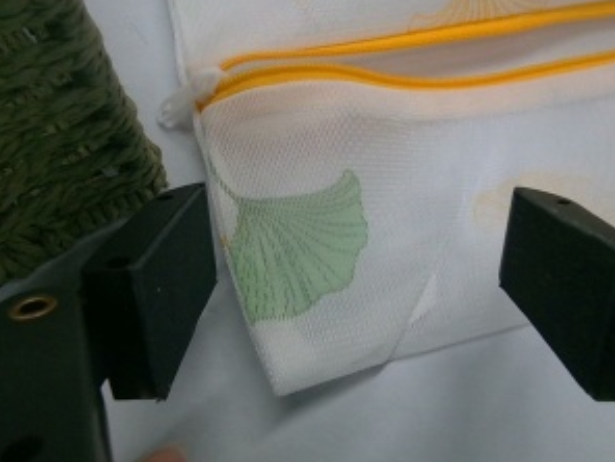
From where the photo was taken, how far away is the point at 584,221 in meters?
0.08

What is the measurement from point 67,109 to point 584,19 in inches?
7.28

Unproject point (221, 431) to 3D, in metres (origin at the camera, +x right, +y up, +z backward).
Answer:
(-0.020, -0.046, -0.105)

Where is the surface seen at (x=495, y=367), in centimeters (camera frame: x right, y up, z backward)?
(4.9, -3.5, -11.4)

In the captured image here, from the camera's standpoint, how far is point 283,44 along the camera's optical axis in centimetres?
15.3

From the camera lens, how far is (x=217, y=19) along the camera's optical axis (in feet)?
0.52

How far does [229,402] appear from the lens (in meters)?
0.11

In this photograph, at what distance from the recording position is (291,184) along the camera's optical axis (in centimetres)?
13.1

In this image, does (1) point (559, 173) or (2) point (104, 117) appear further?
(1) point (559, 173)

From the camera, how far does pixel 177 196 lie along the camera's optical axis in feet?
0.31

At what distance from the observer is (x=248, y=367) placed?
11.1cm

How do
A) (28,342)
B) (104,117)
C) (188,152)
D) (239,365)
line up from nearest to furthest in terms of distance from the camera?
1. (28,342)
2. (104,117)
3. (239,365)
4. (188,152)

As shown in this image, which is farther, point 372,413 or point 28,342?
point 372,413

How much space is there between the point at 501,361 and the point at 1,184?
11.9cm

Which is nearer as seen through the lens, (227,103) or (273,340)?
(273,340)

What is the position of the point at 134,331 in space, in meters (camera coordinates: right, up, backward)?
(-0.027, -0.016, -0.073)

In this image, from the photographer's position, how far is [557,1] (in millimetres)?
171

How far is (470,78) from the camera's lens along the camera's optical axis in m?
0.15

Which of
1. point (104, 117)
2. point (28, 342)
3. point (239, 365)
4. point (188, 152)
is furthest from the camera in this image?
point (188, 152)

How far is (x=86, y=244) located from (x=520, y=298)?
103 millimetres

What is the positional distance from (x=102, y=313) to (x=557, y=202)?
8.8cm

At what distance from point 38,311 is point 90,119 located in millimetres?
37

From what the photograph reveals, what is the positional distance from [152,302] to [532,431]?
0.310 feet
